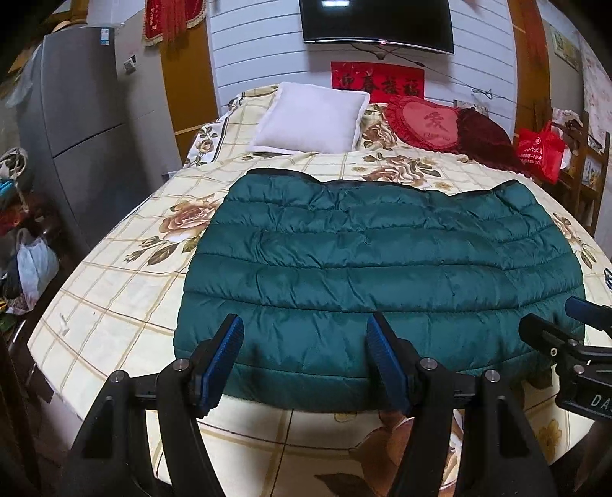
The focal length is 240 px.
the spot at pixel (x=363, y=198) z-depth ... 237 millimetres.
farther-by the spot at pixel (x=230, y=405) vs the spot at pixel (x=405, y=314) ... 30 millimetres.
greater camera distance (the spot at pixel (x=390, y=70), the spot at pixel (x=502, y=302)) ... The spot at pixel (x=390, y=70).
